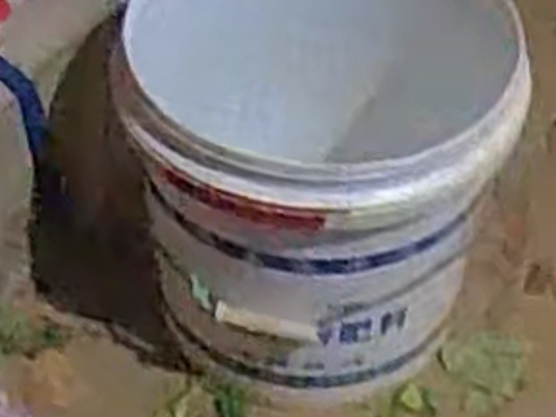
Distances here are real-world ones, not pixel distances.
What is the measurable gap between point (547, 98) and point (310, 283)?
17.74 inches

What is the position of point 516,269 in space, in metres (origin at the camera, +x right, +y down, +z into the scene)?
(0.179, 0.046, 0.988)

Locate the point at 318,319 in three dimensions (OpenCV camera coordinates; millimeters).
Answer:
(25, 70, 827)

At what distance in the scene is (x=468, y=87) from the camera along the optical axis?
962mm

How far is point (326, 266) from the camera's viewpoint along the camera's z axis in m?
0.79

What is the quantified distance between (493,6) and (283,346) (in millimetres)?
276

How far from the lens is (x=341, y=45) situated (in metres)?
0.97

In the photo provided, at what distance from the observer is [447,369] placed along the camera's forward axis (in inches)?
37.44

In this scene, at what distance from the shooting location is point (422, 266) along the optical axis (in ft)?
2.72

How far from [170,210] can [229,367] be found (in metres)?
0.17

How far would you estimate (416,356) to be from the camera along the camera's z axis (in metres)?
0.91

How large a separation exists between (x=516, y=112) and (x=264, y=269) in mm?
182

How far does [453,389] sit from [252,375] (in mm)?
145

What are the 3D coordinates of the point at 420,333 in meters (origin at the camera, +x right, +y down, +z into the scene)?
(0.097, 0.084, 0.894)

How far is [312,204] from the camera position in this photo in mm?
744

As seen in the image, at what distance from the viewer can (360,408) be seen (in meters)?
0.91

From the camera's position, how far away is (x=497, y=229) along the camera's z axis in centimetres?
100.5
